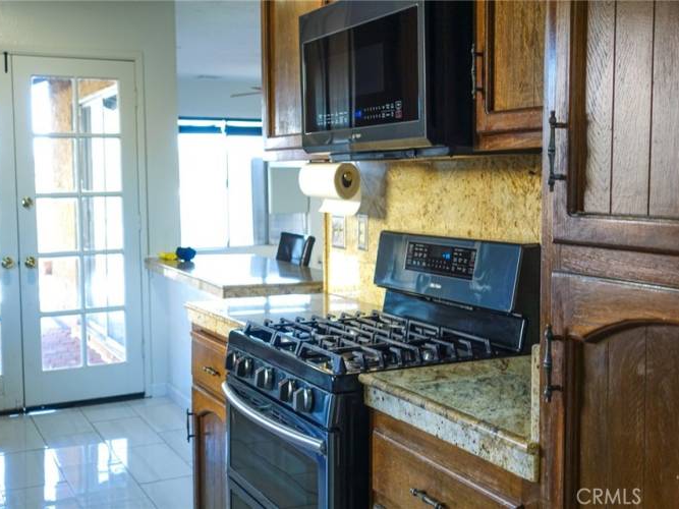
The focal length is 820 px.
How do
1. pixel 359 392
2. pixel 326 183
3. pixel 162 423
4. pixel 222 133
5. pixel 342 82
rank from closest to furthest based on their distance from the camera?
pixel 359 392
pixel 342 82
pixel 326 183
pixel 162 423
pixel 222 133

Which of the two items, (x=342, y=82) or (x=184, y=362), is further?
(x=184, y=362)

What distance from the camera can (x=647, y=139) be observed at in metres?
1.07

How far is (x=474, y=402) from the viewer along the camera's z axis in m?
1.59

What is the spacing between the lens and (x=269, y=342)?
2.19m

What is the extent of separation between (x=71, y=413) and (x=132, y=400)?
0.40 metres

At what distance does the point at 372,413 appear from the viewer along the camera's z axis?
1839 mm

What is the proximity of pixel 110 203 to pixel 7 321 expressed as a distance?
91cm

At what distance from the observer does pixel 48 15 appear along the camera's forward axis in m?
4.81

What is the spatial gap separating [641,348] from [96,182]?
14.2 feet

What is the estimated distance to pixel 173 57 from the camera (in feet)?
16.8

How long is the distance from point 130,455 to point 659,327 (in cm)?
342

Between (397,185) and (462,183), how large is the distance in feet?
1.23

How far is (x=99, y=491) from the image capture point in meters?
3.55

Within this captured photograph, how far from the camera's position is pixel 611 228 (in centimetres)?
112

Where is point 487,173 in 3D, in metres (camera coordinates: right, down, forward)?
(0.41, -0.22, 2.28)

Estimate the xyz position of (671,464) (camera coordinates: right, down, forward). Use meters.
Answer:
(0.43, 0.27, 1.06)

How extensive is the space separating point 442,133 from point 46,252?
3.57m

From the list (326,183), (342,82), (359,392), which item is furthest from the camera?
(326,183)

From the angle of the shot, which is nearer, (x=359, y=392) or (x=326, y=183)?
(x=359, y=392)

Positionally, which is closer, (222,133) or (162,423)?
(162,423)

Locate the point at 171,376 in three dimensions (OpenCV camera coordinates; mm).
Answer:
(-1056, 765, 5166)

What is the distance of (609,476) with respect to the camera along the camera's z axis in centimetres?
116
